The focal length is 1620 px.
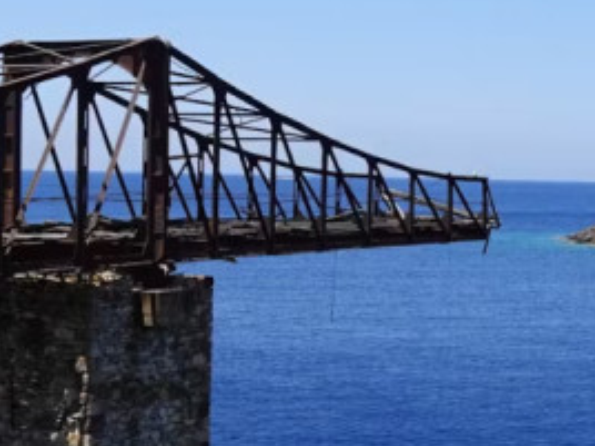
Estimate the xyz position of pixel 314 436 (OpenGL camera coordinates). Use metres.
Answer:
(0.58, -7.49, -56.63)

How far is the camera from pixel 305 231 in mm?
39508

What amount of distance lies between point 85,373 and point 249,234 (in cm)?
892

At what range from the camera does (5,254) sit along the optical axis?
98.6ft

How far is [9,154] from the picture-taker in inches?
1238

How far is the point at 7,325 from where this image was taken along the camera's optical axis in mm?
31129

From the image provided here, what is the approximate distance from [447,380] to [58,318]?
1781 inches

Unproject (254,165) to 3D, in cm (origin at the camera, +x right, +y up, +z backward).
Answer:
(-103, 136, -3817)

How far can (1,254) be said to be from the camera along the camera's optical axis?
1166 inches

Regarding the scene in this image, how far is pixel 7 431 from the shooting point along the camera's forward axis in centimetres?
3127

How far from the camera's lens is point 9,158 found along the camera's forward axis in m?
31.6

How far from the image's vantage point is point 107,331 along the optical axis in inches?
1200

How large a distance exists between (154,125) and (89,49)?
7.18ft

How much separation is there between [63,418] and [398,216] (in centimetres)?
1373

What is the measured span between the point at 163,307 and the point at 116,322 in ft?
3.80

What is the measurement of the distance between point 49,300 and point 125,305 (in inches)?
56.8

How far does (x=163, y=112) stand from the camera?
3339cm

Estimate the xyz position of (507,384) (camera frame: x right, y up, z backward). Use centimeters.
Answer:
(945, -732, -7310)
